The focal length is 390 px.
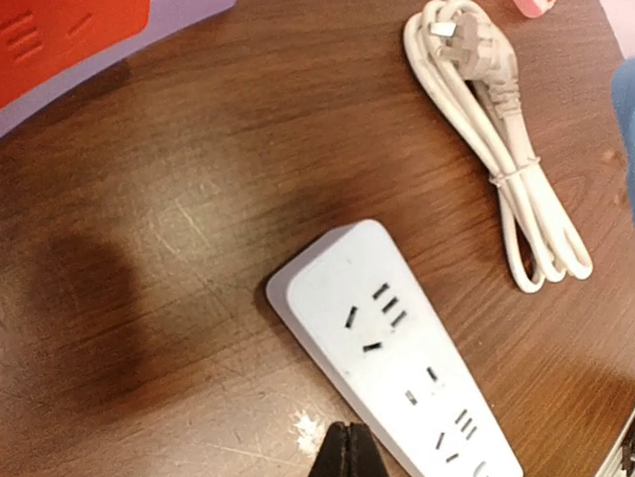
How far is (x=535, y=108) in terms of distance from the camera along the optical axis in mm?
230

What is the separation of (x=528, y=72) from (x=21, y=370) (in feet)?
1.067

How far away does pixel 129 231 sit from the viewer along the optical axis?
0.122 metres

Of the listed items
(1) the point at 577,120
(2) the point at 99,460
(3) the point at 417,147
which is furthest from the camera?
(1) the point at 577,120

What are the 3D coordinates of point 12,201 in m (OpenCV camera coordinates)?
(-0.104, -0.012, 0.104)

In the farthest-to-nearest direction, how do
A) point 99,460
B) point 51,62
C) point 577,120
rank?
1. point 577,120
2. point 99,460
3. point 51,62

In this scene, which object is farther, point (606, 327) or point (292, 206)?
point (606, 327)

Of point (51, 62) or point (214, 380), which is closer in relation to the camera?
point (51, 62)

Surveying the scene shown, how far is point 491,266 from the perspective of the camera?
0.644 ft

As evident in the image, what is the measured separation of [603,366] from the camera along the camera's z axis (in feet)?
0.854

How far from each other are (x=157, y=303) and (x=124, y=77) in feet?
0.268

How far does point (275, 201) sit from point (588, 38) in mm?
382

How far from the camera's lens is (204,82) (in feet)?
0.446

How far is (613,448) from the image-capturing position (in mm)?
280

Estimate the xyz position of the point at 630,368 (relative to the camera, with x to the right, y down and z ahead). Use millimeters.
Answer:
(320, 136, 295)

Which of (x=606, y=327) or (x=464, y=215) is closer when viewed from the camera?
(x=464, y=215)

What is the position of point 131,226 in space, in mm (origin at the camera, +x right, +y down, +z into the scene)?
(-63, -4, 123)

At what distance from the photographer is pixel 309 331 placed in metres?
0.119

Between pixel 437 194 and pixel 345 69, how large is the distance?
2.90 inches

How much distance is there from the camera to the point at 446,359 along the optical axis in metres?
0.142

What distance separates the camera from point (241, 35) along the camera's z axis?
14.3 centimetres

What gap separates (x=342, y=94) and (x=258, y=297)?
0.303 ft

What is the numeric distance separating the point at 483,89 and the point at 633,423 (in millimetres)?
408
